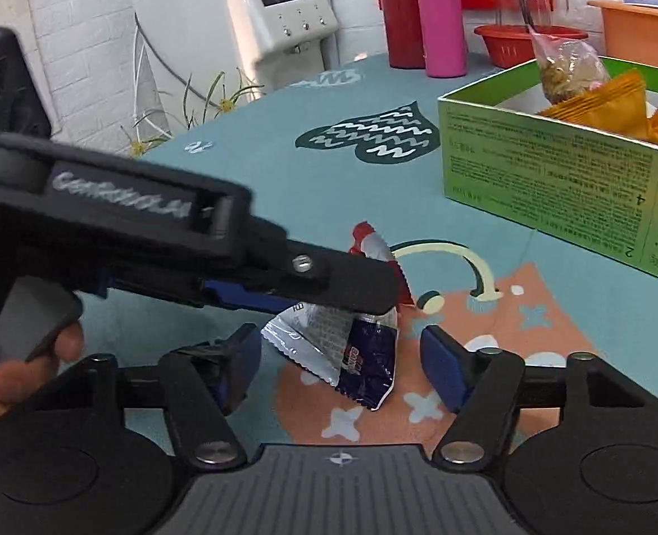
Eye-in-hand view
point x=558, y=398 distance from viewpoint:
81 mm
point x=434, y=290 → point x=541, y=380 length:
120 mm
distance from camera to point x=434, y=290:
202 mm
